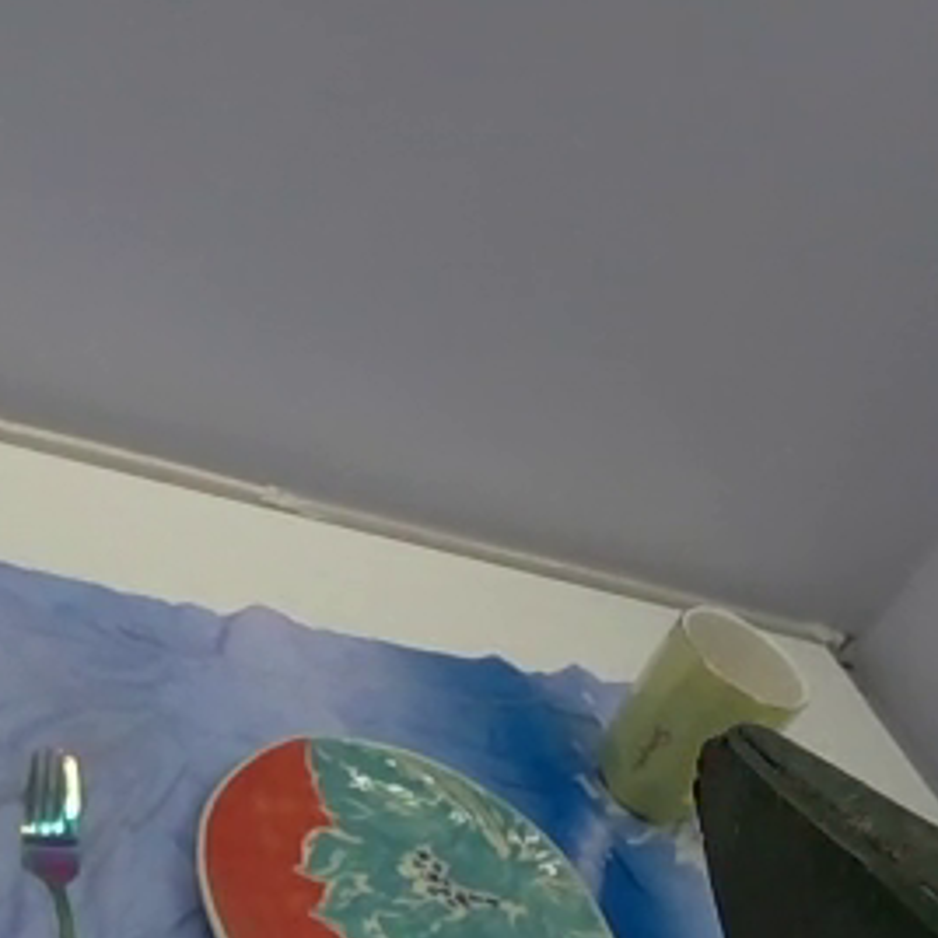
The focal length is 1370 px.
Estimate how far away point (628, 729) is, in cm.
78.3
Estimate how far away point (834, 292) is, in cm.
91.7
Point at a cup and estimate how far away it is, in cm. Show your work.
Pixel: (722, 670)
Opposite edges: (611, 793), (767, 637)
Size in pixels = √((767 - 611)² + (793 - 637)²) = 221 px
True size ≈ 12.7 cm
Distance = focal length × true size / size in pixels = 1370 × 12.7 / 221 = 78.7 cm
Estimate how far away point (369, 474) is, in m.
0.921
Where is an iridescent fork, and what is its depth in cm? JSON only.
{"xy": [54, 782], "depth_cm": 58.3}
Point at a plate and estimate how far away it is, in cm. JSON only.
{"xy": [404, 922], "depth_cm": 62.0}
